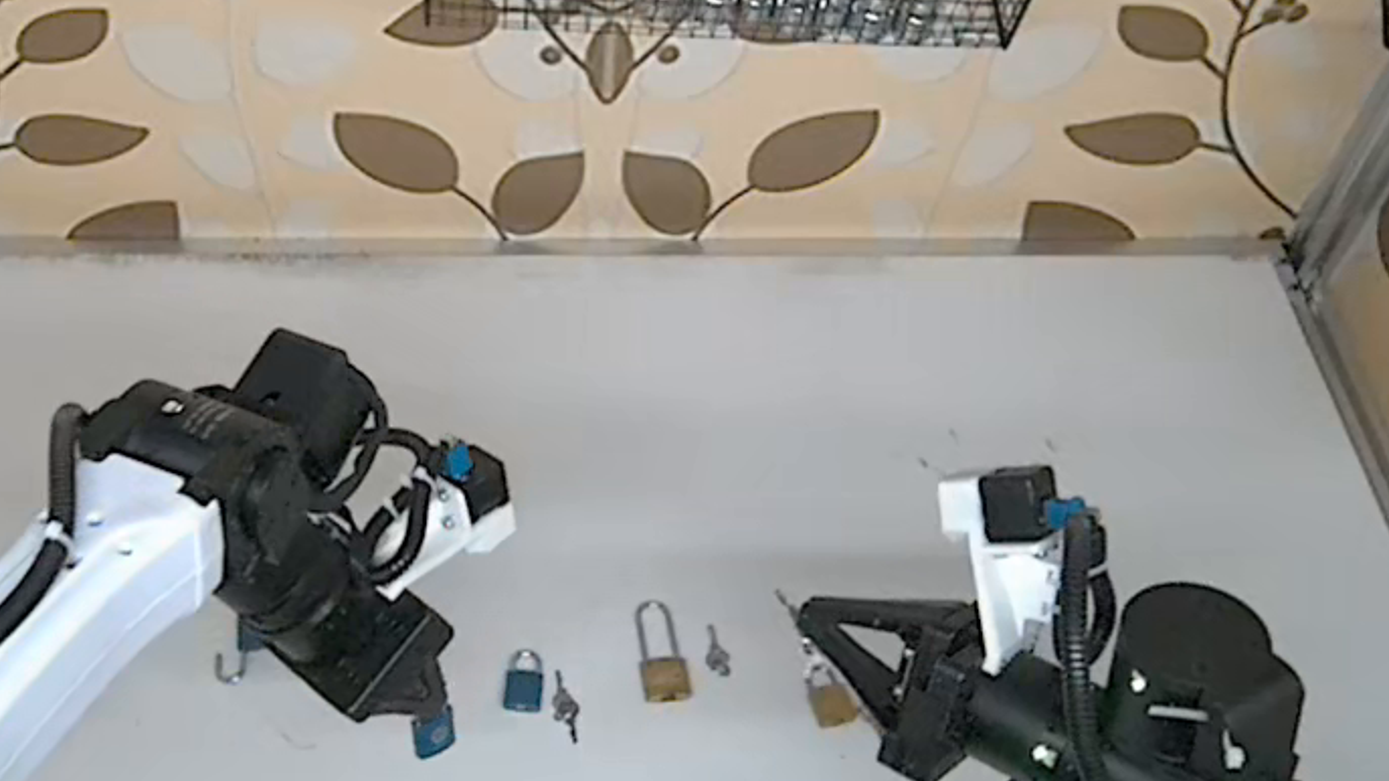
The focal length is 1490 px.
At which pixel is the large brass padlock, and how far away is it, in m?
(666, 676), 0.973 m
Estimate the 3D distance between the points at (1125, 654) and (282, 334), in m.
0.392
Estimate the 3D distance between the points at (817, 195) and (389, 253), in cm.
36.0
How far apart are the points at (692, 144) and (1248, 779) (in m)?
0.710
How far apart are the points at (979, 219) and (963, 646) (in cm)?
64.9
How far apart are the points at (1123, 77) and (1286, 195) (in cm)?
21.6
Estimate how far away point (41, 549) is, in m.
0.533
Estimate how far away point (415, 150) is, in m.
1.194
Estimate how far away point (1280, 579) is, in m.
1.031
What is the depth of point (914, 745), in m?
0.680
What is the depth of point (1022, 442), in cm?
109.2
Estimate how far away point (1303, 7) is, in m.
1.087
